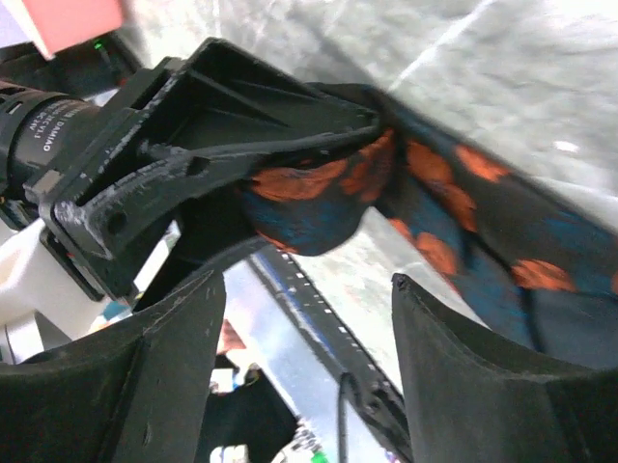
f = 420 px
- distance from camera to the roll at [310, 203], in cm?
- 16.7 cm.
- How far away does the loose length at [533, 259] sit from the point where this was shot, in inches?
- 5.7 in.
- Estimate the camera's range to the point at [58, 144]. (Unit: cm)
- 16.4 cm.
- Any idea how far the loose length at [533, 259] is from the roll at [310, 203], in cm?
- 8.5 cm.
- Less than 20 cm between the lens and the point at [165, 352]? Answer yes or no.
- Yes.
